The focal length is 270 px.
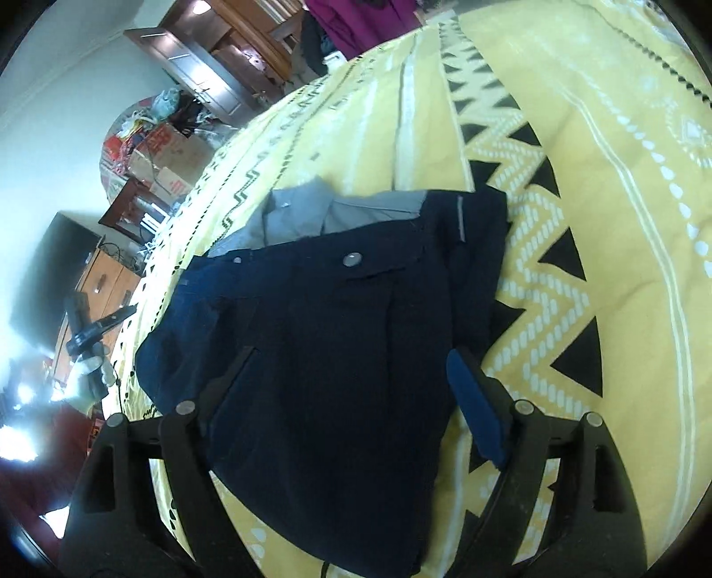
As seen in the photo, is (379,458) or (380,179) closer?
(379,458)

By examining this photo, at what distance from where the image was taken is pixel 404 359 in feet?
0.545

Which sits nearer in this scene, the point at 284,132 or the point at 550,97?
the point at 550,97

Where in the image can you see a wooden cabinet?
[98,283]

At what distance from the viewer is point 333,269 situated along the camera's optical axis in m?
0.242

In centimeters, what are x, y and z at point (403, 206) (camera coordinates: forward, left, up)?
(24.7, -4.9, 7.2)

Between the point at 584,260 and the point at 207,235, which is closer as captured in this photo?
the point at 584,260

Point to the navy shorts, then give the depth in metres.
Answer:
(338, 338), 0.198 metres

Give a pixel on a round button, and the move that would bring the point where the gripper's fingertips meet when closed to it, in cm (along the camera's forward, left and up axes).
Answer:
(354, 259), offset (10.6, -0.2, 5.8)

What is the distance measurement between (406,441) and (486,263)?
12.5cm

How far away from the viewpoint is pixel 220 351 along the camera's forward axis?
0.267m

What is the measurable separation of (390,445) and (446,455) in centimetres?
3.4

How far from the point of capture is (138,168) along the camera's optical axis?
1344 mm

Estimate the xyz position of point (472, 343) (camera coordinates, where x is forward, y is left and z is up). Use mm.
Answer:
(151, -73, -36)

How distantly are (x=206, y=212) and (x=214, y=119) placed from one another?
5.843ft

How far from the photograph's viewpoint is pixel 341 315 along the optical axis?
209 millimetres

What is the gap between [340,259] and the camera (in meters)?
0.244

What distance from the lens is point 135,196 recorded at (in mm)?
1475

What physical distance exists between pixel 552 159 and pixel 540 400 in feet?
0.617

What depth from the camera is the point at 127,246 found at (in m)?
1.414
